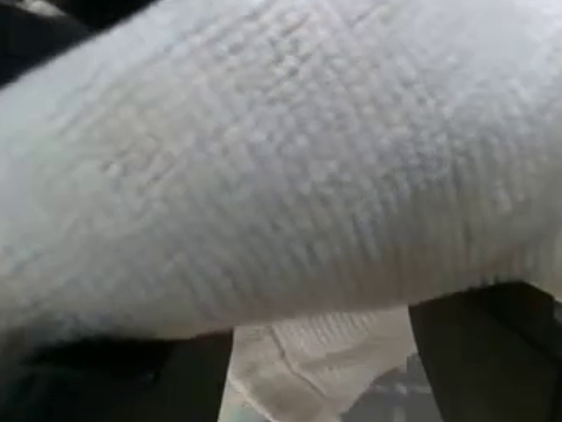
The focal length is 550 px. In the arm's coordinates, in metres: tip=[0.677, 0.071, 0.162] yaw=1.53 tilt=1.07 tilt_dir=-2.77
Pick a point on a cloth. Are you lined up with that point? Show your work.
Cloth: at (464, 100)
Spot straight below the gripper: (322, 263)
Error right in the image: about 0.040 m
Error up in the image: about 0.001 m
Image right, in the arm's axes = (cos(yaw), sin(yaw)) = (cos(1.53), sin(1.53)) = (0.041, 0.999)
Image up, in the arm's axes = (-sin(yaw), cos(yaw)) = (-0.999, 0.041)
Move = error right * image right + error up * image up = 0.040 * (0.041, 0.999) + 0.001 * (-0.999, 0.041) = (0.001, 0.040) m
Target = tip + move = (0.677, 0.071) + (0.001, 0.040) = (0.678, 0.111) m
Length of the move = sqrt(0.001^2 + 0.040^2) = 0.040 m
Lined up (within 0.02 m)? 0.040 >= 0.02, so no
